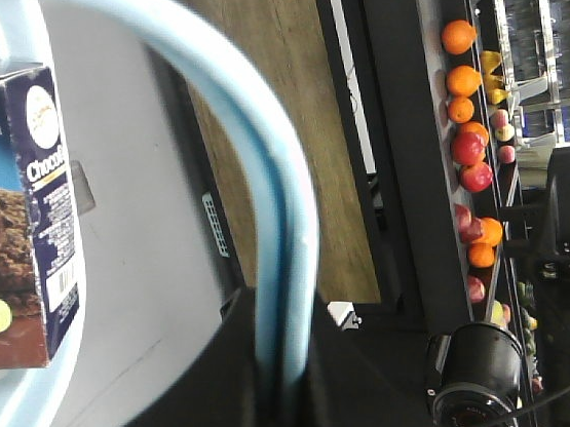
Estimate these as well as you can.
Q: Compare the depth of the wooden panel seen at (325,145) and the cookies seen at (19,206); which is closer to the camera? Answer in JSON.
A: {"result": "cookies"}
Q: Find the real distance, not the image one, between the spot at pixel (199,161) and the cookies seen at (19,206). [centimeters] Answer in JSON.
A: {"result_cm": 135.3}
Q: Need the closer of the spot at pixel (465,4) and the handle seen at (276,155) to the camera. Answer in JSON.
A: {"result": "handle seen at (276,155)"}
